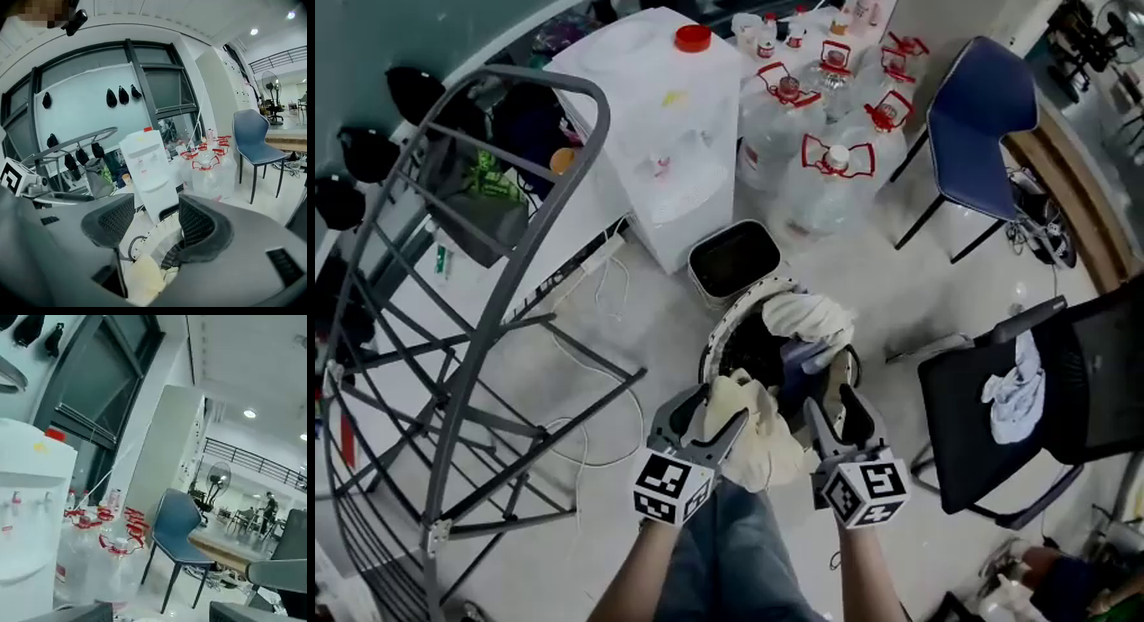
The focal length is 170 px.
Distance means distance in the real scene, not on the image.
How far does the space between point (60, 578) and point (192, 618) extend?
0.910 m

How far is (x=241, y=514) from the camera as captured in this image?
15.275 ft

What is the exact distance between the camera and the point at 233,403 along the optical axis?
281.8 cm

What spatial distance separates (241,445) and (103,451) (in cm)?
591.7

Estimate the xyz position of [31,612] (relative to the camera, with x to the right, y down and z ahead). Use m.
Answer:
(-0.465, 0.484, 0.397)

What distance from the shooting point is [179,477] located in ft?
5.920

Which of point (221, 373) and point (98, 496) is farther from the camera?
point (221, 373)

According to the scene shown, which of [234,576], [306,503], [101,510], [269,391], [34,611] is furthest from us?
[306,503]

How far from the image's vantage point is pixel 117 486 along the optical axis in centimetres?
171.5

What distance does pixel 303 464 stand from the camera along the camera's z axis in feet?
17.544

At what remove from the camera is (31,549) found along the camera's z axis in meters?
0.433

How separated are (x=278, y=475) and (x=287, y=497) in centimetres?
93.6

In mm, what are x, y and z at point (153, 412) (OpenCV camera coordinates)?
(-2, -574, 1771)

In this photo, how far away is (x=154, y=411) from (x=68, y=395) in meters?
0.838

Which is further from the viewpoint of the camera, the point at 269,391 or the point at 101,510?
the point at 269,391

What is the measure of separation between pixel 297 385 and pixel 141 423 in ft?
7.516

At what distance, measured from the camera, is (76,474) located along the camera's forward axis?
1.827 meters

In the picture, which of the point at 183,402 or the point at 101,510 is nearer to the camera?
the point at 101,510

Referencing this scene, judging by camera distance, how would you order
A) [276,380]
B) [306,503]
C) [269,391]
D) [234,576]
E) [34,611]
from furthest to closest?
[306,503] → [269,391] → [276,380] → [234,576] → [34,611]

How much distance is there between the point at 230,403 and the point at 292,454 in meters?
4.820

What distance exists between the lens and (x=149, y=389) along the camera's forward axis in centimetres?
184.1

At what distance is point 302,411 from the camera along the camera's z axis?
233.1 centimetres

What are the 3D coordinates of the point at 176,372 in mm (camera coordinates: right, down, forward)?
(267, -1164, 2031)
